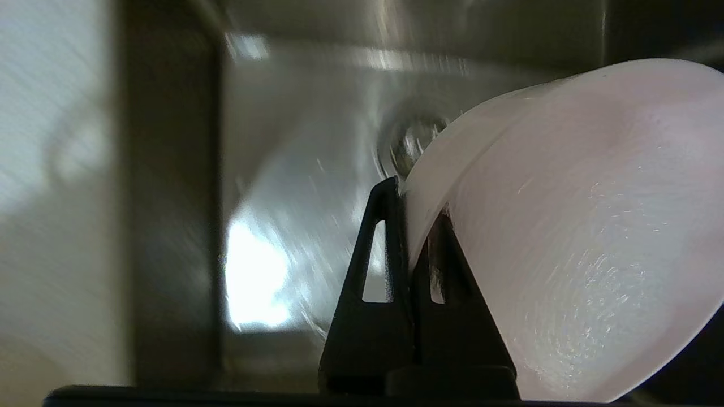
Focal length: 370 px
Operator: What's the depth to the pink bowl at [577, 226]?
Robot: I'd estimate 14.9 centimeters.
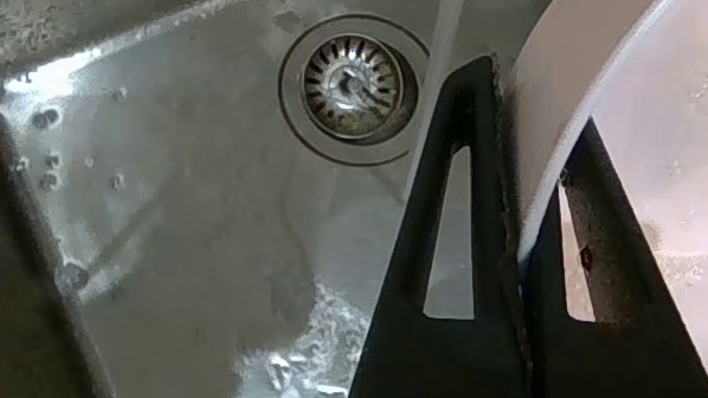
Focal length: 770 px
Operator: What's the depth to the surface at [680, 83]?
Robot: I'd estimate 14.6 centimeters.
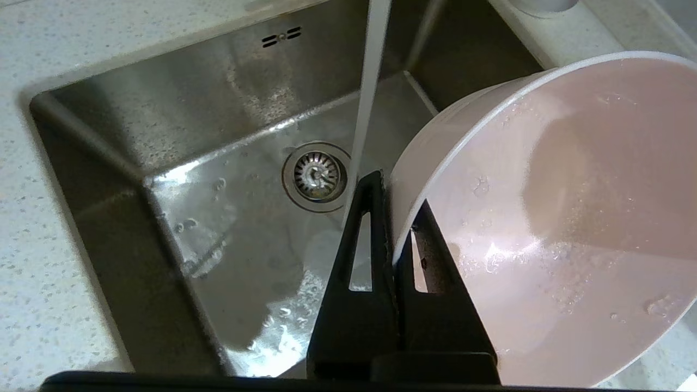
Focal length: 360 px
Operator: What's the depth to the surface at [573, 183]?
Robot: I'd estimate 16.2 centimeters.
